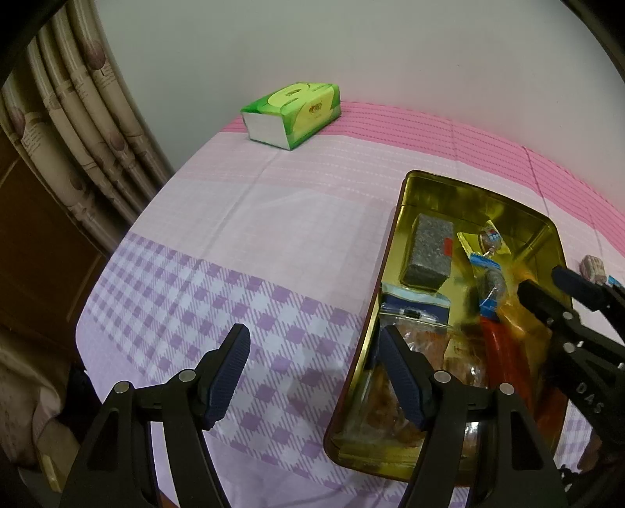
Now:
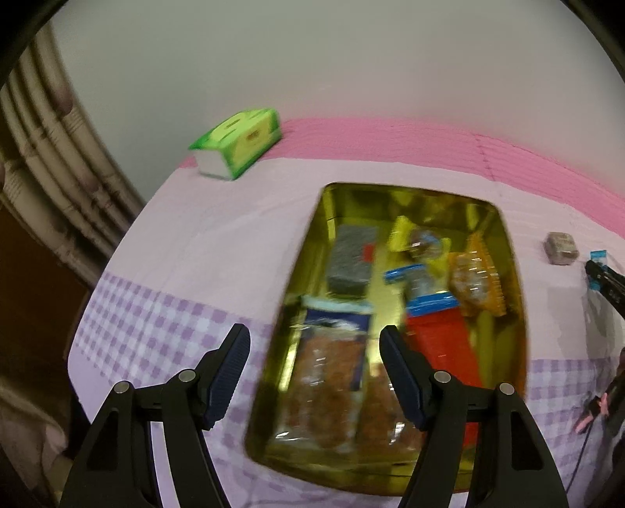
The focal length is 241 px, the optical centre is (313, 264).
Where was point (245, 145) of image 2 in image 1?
[306, 116]
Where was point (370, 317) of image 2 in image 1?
[449, 311]
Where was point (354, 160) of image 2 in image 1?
[418, 151]
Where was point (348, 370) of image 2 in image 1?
[436, 362]
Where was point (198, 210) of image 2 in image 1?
[249, 176]
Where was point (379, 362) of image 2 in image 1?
[451, 356]
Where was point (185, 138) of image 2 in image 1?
[227, 104]
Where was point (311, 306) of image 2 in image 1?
[391, 293]
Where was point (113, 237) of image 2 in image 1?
[133, 198]
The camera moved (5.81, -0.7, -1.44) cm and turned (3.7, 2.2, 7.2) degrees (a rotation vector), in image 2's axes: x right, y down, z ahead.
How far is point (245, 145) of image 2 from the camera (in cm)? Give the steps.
Match in image 1: (306, 116)
Lens distortion: too large to triangulate
Estimated depth ≈ 32.6 cm
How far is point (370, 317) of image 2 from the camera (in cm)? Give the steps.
Match in image 1: (449, 311)
Lens distortion: too large to triangulate
Estimated depth ≈ 17.9 cm
